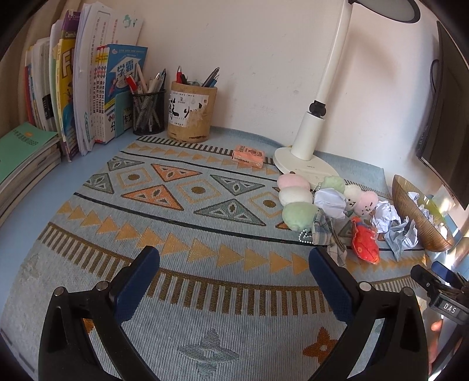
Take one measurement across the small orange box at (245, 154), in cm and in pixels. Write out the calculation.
Actual span ≈ 5.6 cm
Edges: (233, 151), (263, 160)
Apparent span = sqrt((263 - 233)^2 + (160 - 151)^2) = 31 px
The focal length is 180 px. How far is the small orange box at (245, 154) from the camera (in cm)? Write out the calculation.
Distance from the camera = focal length * actual span / apparent span = 180 * 5.6 / 31 = 32.5 cm
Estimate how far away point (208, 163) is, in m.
0.304
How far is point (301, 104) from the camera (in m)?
0.367
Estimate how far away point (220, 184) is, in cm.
26.3
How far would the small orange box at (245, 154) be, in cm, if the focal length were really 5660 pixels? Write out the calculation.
Distance from the camera = focal length * actual span / apparent span = 5660 * 5.6 / 31 = 1022.5 cm
